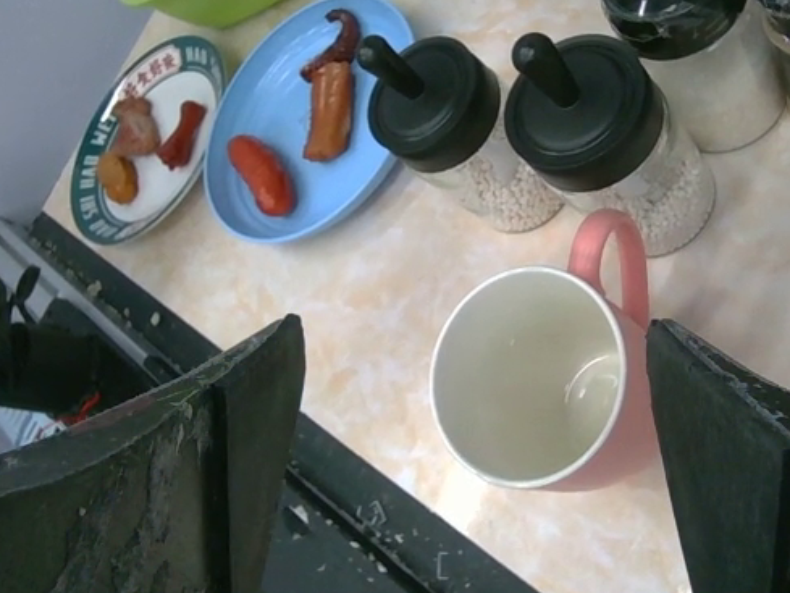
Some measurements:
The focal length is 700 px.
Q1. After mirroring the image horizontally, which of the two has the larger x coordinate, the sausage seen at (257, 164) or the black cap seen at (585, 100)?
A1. the sausage

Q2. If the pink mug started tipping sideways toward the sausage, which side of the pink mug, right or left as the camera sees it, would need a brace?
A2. left

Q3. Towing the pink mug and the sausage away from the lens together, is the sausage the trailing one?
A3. no

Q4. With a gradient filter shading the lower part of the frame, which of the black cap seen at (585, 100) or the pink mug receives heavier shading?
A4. the pink mug

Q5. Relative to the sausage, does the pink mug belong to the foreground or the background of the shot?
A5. the foreground

